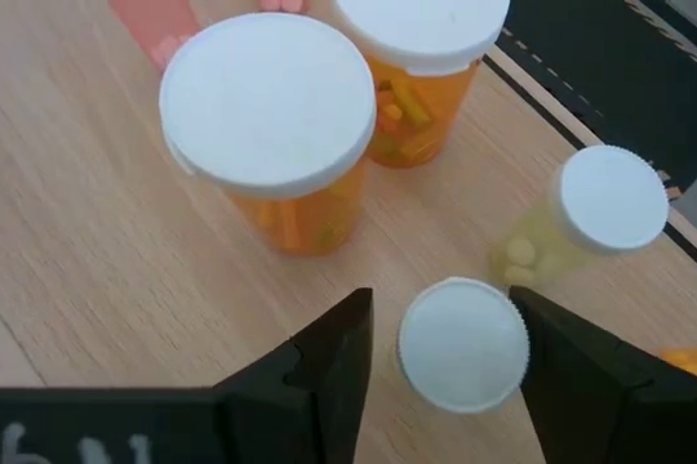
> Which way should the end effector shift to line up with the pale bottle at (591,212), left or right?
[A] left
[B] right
B
